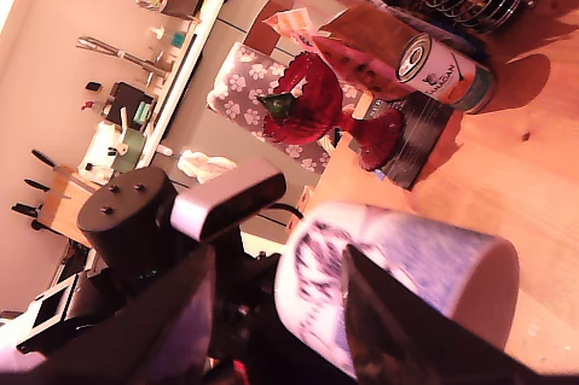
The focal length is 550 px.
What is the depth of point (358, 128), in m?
0.73
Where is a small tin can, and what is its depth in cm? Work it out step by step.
Position in the image: (434, 69)
Opposite edges: (401, 53), (491, 94)
Apparent span = sqrt((491 - 401)^2 + (94 - 53)^2) = 99 px
Physical span: about 10.0 cm
Depth = focal length * physical span / apparent span = 550 * 10.0 / 99 = 55.6 cm
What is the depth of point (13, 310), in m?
2.42
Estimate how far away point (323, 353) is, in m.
0.23
